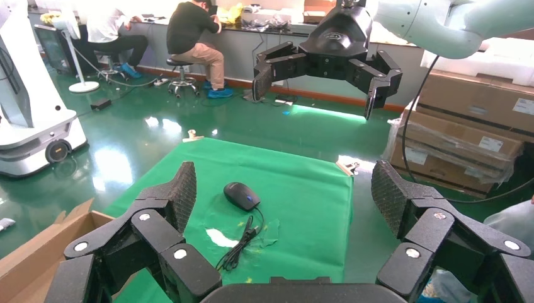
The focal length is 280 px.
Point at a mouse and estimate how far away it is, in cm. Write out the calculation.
Pixel: (241, 195)
Edges: (228, 183), (253, 208)
Size in the image = sqrt((253 - 228)**2 + (208 - 183)**2) = 35 px
Actual size ~ 8.9 cm
Depth = focal length * actual size / size in the image = 280 * 8.9 / 35 = 71.2 cm
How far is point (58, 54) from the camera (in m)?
3.851
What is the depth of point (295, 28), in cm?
320.6
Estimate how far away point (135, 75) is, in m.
4.017
